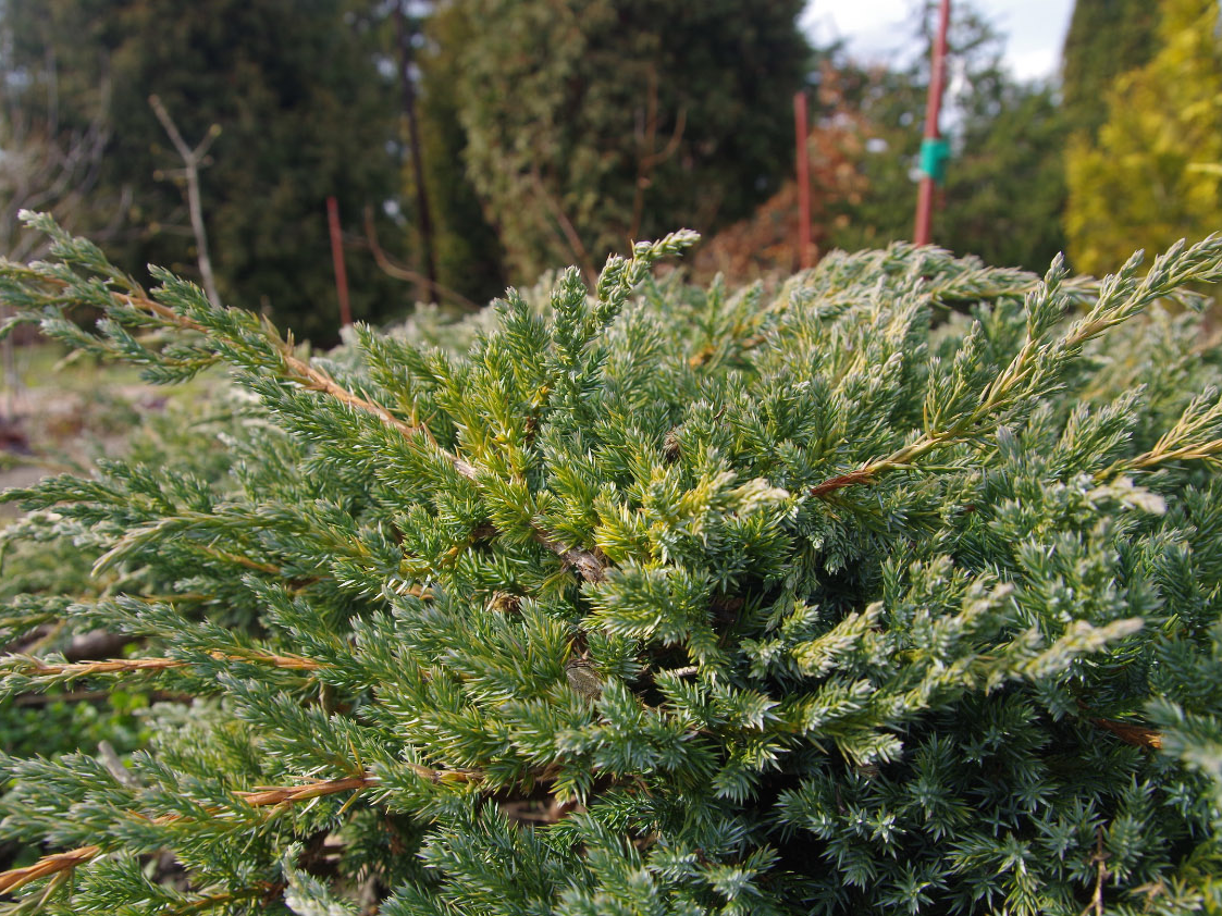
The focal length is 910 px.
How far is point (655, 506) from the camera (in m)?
0.416
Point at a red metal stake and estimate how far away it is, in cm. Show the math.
Position in the image: (804, 186)
Edges: (801, 91), (805, 267)
Apparent size = √((805 - 801)² + (267 - 91)²) = 176 px
Physical size ≈ 27.3 cm
Depth = focal length × physical size / apparent size = 910 × 27.3 / 176 = 141.2 cm
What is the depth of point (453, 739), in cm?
41.5
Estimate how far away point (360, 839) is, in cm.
47.9
